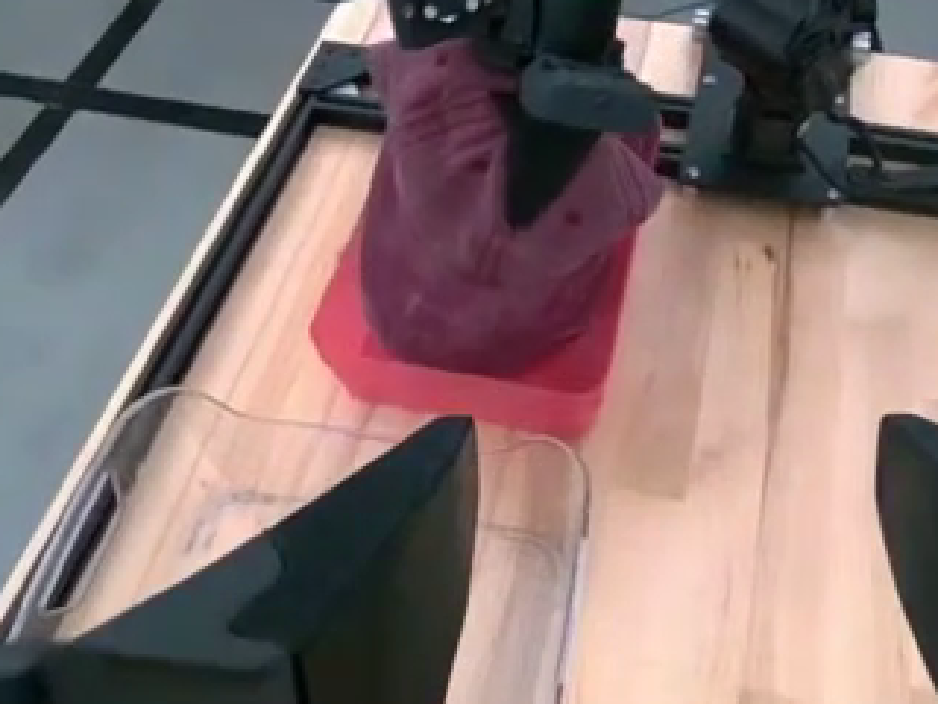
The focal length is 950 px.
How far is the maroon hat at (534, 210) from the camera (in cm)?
57.1
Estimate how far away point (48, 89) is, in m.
2.07
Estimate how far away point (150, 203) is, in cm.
186.8
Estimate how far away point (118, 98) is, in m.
2.06
